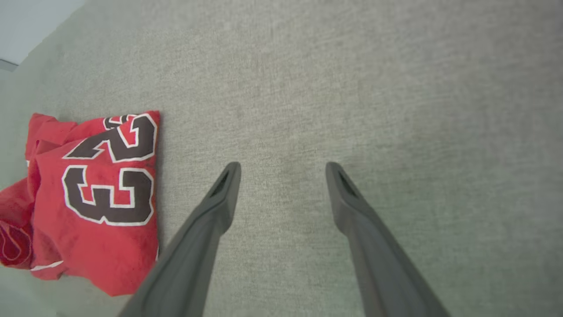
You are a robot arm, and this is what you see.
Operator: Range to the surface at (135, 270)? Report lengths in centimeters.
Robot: The depth of the surface at (135, 270) is 16.1 centimeters.
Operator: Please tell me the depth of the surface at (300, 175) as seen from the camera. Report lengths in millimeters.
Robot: Measured from the camera, the surface at (300, 175) is 137 millimeters away.
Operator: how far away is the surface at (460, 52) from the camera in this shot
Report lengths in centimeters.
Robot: From where the picture was taken, the surface at (460, 52) is about 11.2 centimeters away.
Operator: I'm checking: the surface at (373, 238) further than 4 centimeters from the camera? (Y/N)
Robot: Y
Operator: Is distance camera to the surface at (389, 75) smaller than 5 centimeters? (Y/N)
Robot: N
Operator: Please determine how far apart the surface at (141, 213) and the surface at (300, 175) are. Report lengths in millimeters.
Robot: The distance from the surface at (141, 213) to the surface at (300, 175) is 126 millimeters.
